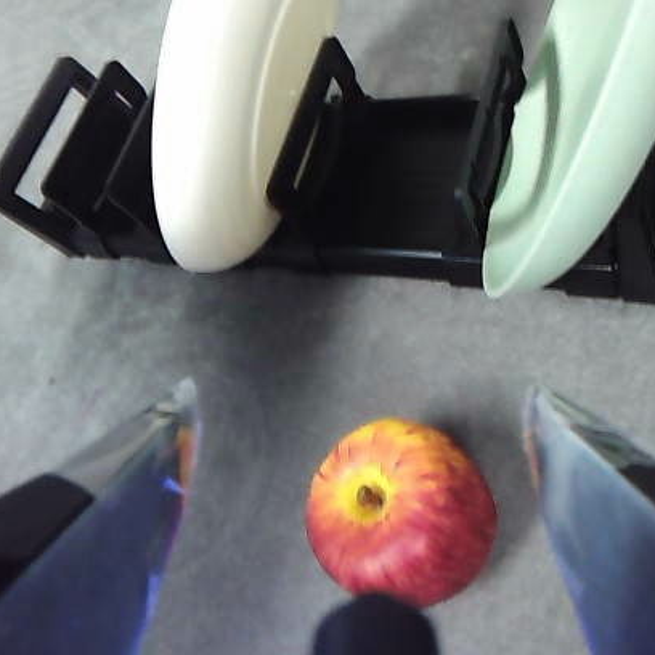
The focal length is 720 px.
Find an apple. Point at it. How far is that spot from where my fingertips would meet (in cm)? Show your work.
Where the fingertips would meet: pixel (363, 407), depth ≈ 13.4 cm
Apple: pixel (400, 508), depth ≈ 27.3 cm
Forward = object depth − fingertip depth = 27.3 − 13.4 = 13.9 cm
Right of the fingertips ≈ 1.4 cm
Down from the fingertips ≈ 6.5 cm
Total distance = √(forward² + right² + down²) = √(13.9² + 1.4² + 6.5²) = 15.4 cm
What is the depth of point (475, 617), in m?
0.303
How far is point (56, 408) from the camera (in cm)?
46.2
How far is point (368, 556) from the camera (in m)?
0.272
